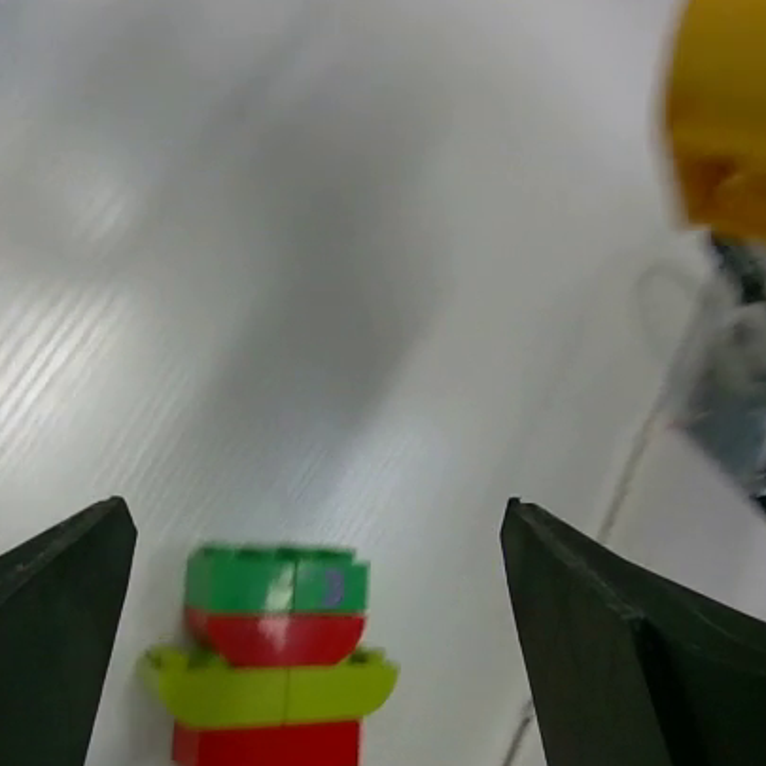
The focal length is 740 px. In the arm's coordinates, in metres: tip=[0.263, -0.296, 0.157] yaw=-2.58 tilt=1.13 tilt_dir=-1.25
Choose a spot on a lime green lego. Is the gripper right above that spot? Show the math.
Lime green lego: pixel (350, 691)
Where the gripper would land: (147, 549)
Error right in the image ≈ 0.073 m
Error up in the image ≈ -0.053 m
Image right, in the arm's axes = (cos(yaw), sin(yaw)) = (cos(-2.58), sin(-2.58)) = (-0.846, -0.533)
Image up, in the arm's axes = (-sin(yaw), cos(yaw)) = (0.533, -0.846)
Move = error right · image right + error up · image up = 0.073 · (-0.846, -0.533) + (-0.053) · (0.533, -0.846) = (-0.090, 0.006) m
Goal = tip + move = (0.263, -0.296) + (-0.090, 0.006) = (0.173, -0.290) m
Distance to move = √((-0.090)² + 0.006²) = 0.090 m
Lined up (within 0.02 m)? 0.090 ≥ 0.02, so no
